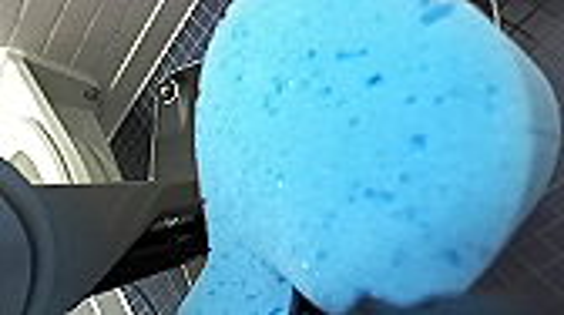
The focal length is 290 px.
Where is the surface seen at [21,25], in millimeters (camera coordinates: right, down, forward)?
(-653, -350, 752)

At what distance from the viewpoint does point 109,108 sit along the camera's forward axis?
1034 millimetres

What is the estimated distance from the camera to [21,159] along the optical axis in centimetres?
70.1

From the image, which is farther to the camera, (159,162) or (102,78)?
(102,78)

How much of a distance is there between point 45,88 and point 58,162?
1.123 ft

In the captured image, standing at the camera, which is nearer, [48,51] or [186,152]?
[186,152]

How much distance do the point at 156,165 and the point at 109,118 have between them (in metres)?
0.55

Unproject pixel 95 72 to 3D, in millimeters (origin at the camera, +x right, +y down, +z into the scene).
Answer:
(-567, -281, 927)

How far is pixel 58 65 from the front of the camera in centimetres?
85.9

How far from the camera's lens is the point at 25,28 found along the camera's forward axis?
760 millimetres

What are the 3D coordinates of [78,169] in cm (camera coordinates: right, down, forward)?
(-45.4, 2.1, 67.9)

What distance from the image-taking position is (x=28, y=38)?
77.9 centimetres

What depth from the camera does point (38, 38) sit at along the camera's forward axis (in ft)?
2.60

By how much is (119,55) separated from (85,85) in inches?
5.56

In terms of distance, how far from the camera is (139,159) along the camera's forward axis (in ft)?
3.37

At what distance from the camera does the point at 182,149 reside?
619mm

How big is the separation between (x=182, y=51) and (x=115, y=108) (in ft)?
1.06

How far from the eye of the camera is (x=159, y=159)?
65.3 cm

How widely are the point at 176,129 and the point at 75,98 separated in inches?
20.49

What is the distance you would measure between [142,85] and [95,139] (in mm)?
255
